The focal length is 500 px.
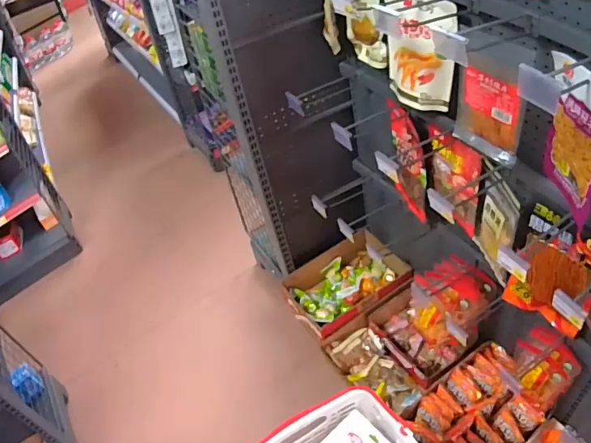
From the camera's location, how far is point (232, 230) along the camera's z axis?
6.741 ft

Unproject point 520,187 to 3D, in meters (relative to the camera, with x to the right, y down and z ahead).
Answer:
(0.442, -0.074, 0.915)

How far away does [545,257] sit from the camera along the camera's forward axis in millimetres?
874

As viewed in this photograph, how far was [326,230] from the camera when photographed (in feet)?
5.36

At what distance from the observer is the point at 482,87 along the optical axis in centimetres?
70.8

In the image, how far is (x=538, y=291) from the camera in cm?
93.7

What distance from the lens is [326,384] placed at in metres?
1.69

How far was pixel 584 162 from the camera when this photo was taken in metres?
0.61

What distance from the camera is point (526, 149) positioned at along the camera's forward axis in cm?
84.9

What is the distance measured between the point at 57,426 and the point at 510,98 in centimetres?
163.2

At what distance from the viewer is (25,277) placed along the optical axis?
2099 mm

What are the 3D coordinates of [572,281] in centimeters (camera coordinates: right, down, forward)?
(52.7, 10.7, 83.8)

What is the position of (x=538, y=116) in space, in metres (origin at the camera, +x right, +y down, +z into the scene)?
(0.422, -0.195, 0.792)
